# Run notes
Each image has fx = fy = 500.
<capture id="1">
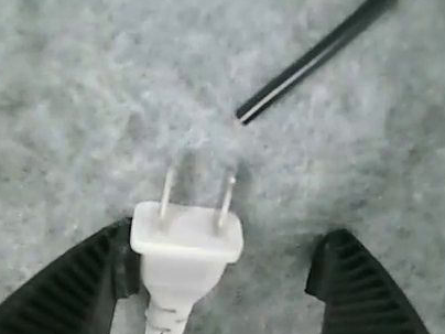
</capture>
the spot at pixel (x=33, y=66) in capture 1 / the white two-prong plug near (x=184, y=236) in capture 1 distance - 47 mm
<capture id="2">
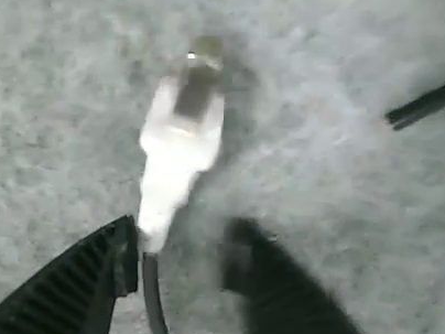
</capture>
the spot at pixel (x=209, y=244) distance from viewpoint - 129 mm
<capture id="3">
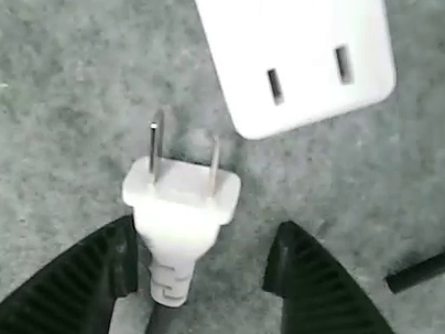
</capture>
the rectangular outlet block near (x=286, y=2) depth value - 83 mm
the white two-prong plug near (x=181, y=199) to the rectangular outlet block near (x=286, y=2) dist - 46 mm
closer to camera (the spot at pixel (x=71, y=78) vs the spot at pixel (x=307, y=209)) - the spot at pixel (x=71, y=78)
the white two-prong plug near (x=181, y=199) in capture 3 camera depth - 106 mm
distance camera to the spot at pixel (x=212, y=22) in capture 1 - 96 mm
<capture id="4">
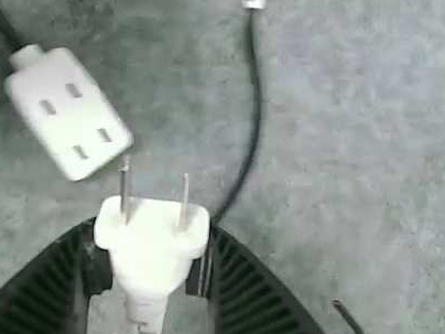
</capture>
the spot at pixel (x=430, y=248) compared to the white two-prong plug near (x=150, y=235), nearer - the white two-prong plug near (x=150, y=235)
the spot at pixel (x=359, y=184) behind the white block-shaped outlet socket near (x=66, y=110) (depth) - 77 mm
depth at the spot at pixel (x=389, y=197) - 278 mm
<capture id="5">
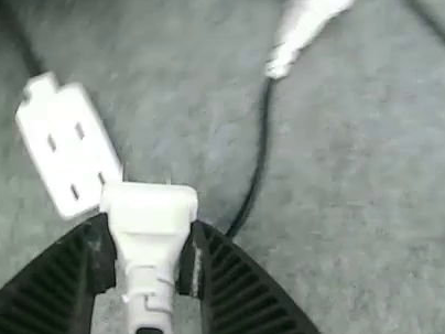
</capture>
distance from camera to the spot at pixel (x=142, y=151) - 225 mm
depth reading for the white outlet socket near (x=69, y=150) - 195 mm
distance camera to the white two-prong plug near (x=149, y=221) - 127 mm
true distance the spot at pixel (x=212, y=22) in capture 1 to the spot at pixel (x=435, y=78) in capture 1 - 47 mm
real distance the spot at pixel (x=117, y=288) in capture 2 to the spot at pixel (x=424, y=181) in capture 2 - 74 mm
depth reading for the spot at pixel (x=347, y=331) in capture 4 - 267 mm
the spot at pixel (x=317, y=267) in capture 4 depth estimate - 261 mm
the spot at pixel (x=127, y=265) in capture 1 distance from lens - 109 mm
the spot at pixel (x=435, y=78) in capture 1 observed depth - 105 mm
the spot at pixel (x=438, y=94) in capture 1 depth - 107 mm
